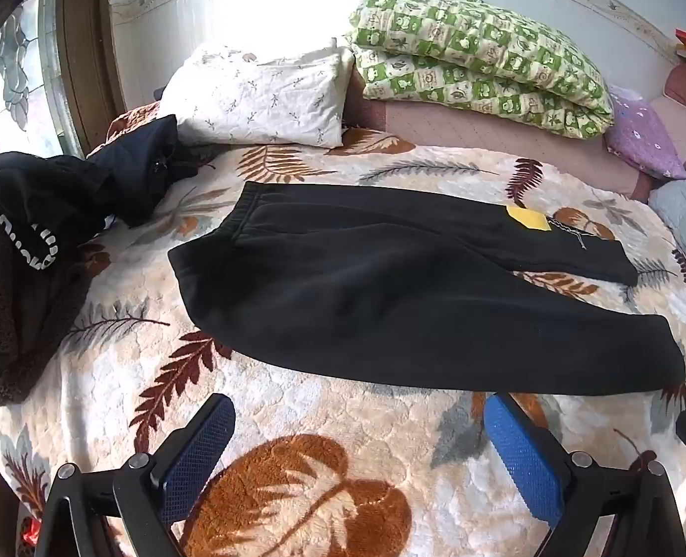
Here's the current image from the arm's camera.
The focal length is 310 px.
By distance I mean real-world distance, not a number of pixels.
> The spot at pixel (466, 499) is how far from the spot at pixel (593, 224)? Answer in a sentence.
It comes to 16.7 in.
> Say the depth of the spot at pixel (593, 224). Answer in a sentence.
The spot at pixel (593, 224) sits about 13.6 in away.
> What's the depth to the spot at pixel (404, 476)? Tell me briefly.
Approximately 6.4 in.
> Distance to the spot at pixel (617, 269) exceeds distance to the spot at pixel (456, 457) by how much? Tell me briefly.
Estimated 3.8 in.
